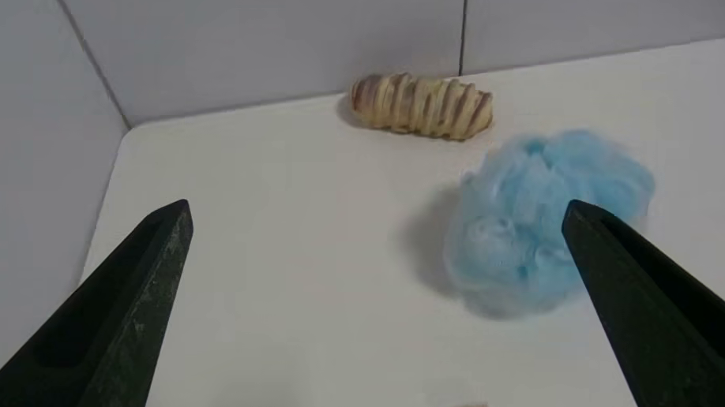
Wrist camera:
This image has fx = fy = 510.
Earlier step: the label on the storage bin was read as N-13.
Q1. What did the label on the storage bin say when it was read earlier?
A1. N-13

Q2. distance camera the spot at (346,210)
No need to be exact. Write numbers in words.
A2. forty-six centimetres

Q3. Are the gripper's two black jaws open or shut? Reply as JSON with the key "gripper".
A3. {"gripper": "open"}

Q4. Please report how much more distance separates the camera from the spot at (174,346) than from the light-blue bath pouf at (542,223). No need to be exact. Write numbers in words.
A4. six centimetres

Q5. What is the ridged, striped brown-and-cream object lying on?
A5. a white tabletop

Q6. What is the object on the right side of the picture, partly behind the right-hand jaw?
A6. a light-blue bath pouf

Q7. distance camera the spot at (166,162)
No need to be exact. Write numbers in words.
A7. fifty-two centimetres

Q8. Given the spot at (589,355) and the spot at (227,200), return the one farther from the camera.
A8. the spot at (227,200)

